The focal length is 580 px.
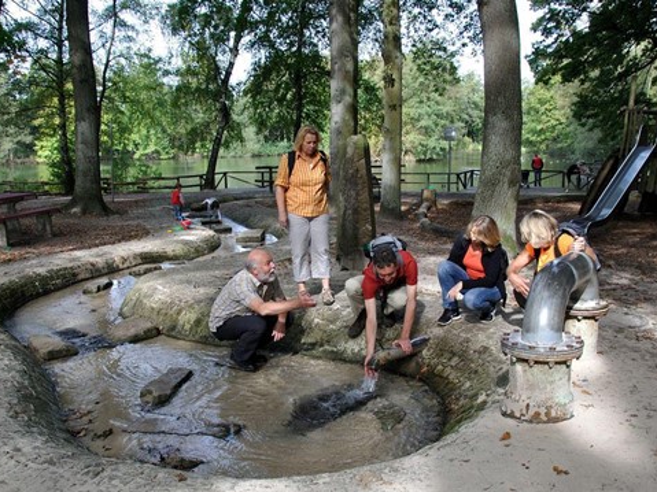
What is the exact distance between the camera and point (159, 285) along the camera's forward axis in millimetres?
6989

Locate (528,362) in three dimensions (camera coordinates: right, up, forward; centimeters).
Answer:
(116, -67, 335)

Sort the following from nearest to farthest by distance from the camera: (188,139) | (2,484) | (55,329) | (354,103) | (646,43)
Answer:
(2,484) < (55,329) < (354,103) < (646,43) < (188,139)

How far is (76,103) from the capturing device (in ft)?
47.7

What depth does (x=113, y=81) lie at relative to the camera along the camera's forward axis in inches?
1097

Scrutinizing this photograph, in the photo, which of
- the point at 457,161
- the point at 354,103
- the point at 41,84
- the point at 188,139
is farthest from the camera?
the point at 457,161

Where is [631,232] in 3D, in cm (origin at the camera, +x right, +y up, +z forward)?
(584, 26, 1118)

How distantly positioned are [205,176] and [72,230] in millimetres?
15630

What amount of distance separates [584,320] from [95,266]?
7.28 m

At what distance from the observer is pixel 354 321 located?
5506 millimetres

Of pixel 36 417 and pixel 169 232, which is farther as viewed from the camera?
pixel 169 232

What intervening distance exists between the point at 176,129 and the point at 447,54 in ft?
69.1

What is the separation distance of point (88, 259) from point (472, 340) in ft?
21.6

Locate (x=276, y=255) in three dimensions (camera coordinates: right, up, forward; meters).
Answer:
(-0.79, -0.15, 8.82)

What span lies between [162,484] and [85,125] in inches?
532

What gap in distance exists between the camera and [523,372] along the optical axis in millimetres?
3380

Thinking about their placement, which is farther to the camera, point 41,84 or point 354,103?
point 41,84

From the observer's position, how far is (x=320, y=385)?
495 centimetres

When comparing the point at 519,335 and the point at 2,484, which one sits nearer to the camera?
the point at 2,484

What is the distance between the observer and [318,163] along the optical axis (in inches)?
221

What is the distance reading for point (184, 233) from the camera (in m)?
11.8

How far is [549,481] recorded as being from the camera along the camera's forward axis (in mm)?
2779

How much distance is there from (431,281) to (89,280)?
5135 mm
